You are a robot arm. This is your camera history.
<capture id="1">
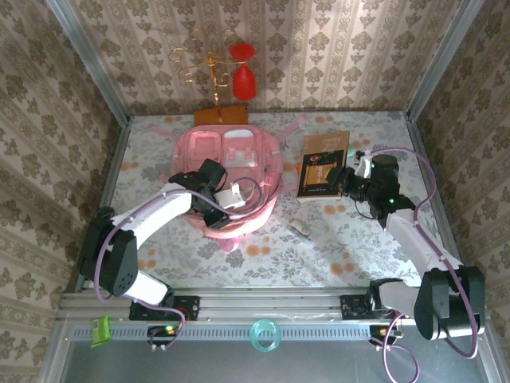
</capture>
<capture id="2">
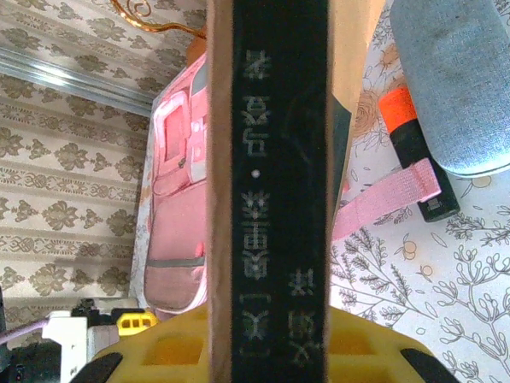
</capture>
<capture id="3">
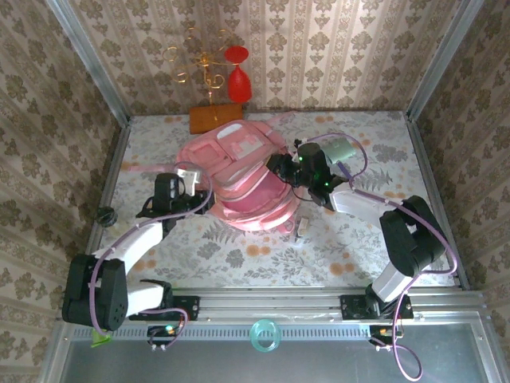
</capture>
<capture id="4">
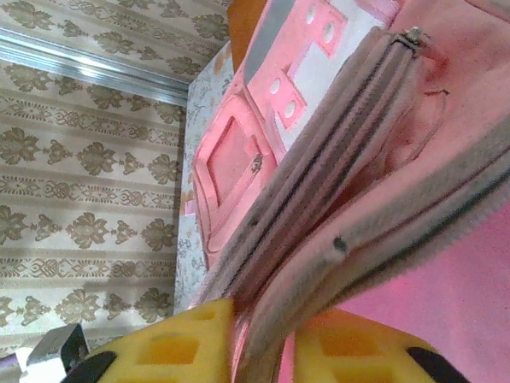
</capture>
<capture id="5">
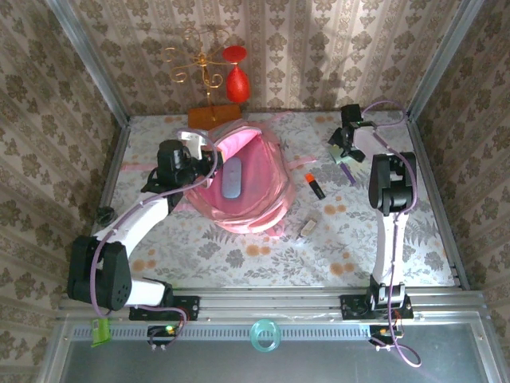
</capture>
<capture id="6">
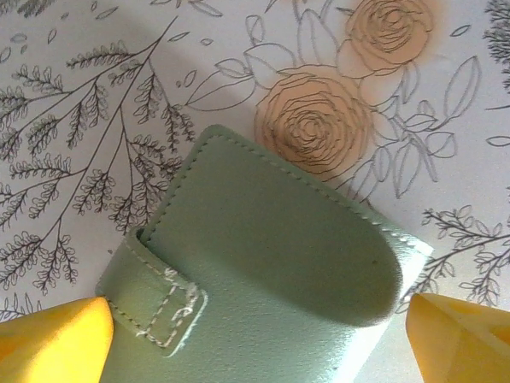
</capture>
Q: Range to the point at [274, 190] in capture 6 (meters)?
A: 0.096 meters
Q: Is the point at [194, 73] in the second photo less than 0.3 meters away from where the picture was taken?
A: No
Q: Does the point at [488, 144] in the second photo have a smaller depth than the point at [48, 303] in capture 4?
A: Yes
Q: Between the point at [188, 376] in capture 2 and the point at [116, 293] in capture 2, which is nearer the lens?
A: The point at [188, 376] in capture 2
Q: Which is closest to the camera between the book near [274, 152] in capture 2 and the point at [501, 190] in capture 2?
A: The book near [274, 152] in capture 2
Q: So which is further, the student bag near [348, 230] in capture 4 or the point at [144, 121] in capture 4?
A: The point at [144, 121] in capture 4
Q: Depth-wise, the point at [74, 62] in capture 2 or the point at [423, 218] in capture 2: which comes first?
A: The point at [423, 218] in capture 2
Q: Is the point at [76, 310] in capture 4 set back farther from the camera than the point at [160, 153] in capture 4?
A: No
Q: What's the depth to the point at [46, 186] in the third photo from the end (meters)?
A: 0.604 meters
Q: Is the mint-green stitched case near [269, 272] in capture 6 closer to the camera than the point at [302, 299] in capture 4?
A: No
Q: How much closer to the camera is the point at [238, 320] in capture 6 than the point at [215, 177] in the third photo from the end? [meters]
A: 0.281 meters
